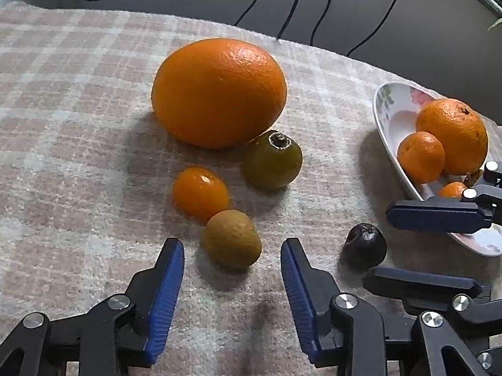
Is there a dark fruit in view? yes
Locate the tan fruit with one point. (232, 238)
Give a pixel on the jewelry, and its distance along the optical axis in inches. not found
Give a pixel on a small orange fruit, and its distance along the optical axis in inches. (201, 193), 5.4 inches
